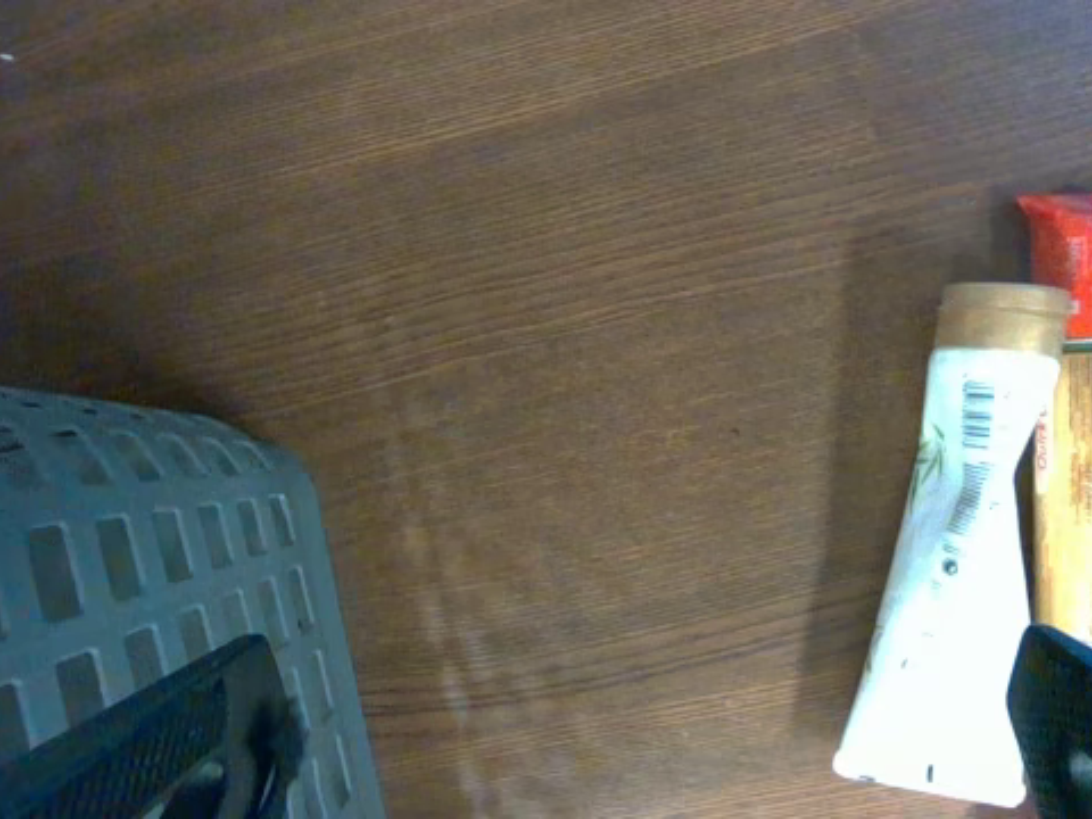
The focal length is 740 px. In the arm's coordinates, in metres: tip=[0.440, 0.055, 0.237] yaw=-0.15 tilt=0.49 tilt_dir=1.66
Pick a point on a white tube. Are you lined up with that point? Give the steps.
White tube: pixel (929, 740)
Spot straight below the gripper: (717, 498)
Gap right in the image: about 0.091 m
Gap up in the image: about -0.099 m
Image right, in the arm's axes = (cos(yaw), sin(yaw)) = (cos(-0.15), sin(-0.15)) = (0.989, -0.149)
Image up, in the arm's axes = (-sin(yaw), cos(yaw)) = (0.149, 0.989)
Move = gap right * image right + gap up * image up = 0.091 * (0.989, -0.149) + (-0.099) * (0.149, 0.989) = (0.075, -0.111) m
Target = tip + move = (0.440, 0.055) + (0.075, -0.111) = (0.515, -0.056) m
Distance to move = sqrt(0.075^2 + (-0.111)^2) = 0.134 m
Lined up (within 0.02 m)? 0.134 >= 0.02, so no
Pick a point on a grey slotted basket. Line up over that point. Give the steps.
Grey slotted basket: pixel (126, 547)
Spot straight below the gripper: (717, 498)
Gap right in the image: about -0.170 m
Gap up in the image: about -0.005 m
Image right, in the arm's axes = (cos(yaw), sin(yaw)) = (cos(-0.15), sin(-0.15)) = (0.989, -0.149)
Image up, in the arm's axes = (-sin(yaw), cos(yaw)) = (0.149, 0.989)
Move = gap right * image right + gap up * image up = -0.170 * (0.989, -0.149) + (-0.005) * (0.149, 0.989) = (-0.169, 0.020) m
Target = tip + move = (0.440, 0.055) + (-0.169, 0.020) = (0.271, 0.075) m
Distance to move = sqrt((-0.169)^2 + 0.020^2) = 0.170 m
Lined up already (within 0.02 m)? 0.170 >= 0.02, so no
